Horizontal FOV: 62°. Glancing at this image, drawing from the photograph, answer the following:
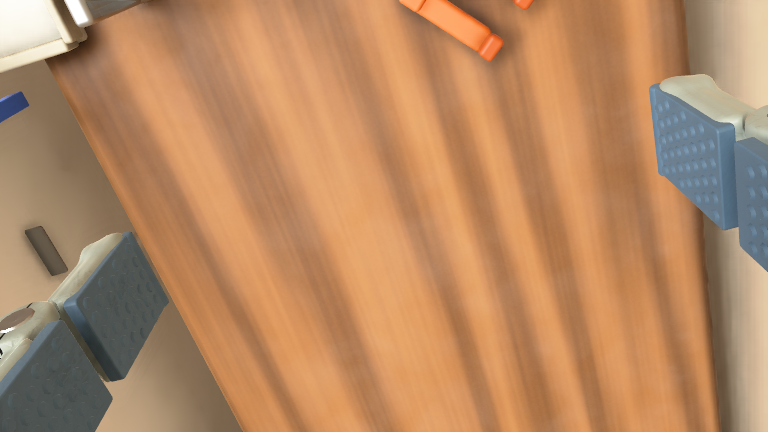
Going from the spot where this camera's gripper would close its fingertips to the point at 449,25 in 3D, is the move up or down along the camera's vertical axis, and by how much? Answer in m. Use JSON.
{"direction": "up", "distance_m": 0.110}

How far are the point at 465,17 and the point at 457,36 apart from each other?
0.039 ft

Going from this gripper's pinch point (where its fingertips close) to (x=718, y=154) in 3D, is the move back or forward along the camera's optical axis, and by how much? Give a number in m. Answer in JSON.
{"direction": "back", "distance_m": 0.042}

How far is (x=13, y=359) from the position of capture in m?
0.127

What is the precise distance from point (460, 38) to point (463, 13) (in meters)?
0.015

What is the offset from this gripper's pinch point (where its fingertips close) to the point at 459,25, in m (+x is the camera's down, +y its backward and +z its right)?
(-0.110, -0.212, 0.044)

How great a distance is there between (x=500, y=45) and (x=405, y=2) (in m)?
0.061

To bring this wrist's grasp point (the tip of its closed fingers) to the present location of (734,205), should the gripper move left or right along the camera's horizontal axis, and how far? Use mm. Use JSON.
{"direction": "right", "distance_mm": 72}

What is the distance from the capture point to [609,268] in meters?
0.471

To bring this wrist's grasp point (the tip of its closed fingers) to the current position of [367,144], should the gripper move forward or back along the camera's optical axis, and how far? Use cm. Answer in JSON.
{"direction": "forward", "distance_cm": 25.9}

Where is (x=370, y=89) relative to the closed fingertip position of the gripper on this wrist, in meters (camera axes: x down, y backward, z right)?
(-0.078, -0.242, -0.010)

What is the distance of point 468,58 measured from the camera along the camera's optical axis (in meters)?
0.403

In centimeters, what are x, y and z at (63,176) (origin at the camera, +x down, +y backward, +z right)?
(-3.2, -51.9, -26.0)

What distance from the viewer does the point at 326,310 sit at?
49.0cm

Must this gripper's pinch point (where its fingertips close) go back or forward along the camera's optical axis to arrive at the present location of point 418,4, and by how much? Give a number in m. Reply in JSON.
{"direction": "forward", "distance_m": 0.204}

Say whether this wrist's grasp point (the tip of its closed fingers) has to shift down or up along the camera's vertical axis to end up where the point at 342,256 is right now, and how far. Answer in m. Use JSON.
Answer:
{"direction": "down", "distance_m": 0.034}

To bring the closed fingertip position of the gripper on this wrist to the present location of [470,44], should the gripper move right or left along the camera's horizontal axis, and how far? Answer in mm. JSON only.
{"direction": "right", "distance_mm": 51}

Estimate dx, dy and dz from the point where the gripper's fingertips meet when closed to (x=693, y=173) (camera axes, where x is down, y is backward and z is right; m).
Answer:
(-0.006, 0.027, 0.068)

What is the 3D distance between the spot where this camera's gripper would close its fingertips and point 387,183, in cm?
27.3

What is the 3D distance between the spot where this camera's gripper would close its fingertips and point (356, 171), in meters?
0.270
